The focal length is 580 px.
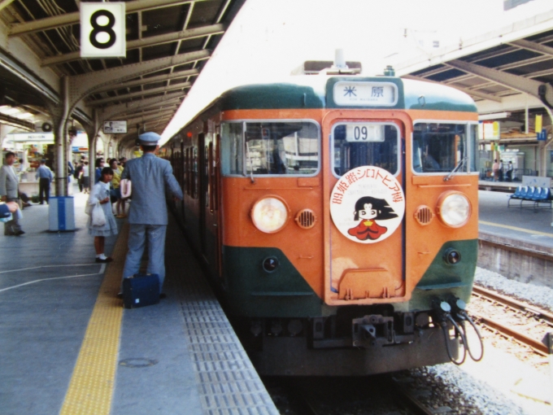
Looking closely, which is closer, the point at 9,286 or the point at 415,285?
the point at 415,285

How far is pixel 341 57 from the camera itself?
583 cm

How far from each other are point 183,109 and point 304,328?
2729cm

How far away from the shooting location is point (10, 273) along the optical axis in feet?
25.9

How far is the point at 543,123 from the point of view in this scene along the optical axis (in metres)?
31.3

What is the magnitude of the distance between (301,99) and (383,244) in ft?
4.74

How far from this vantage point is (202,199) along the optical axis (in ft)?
24.7

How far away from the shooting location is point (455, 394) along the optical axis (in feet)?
18.5

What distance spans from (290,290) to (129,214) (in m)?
2.05

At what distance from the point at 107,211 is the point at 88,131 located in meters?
12.7

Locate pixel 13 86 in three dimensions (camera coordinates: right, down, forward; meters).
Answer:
(-5.90, -2.71, 13.08)

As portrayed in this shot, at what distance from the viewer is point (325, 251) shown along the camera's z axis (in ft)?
16.4

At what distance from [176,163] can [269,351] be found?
28.5 ft

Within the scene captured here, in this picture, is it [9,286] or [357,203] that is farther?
[9,286]

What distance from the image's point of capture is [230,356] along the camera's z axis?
4.42 meters

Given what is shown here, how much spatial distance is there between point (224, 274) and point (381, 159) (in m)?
1.73

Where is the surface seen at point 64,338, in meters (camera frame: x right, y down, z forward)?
(-1.80, 1.11, 4.95)

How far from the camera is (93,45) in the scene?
326 inches

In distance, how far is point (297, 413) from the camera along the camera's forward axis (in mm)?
5211

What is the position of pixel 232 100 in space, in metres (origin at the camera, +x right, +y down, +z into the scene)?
(-0.37, -0.92, 5.00)

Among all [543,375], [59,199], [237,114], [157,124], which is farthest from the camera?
[157,124]

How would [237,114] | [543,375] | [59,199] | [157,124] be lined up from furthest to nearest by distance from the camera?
1. [157,124]
2. [59,199]
3. [543,375]
4. [237,114]

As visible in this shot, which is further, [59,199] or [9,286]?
[59,199]
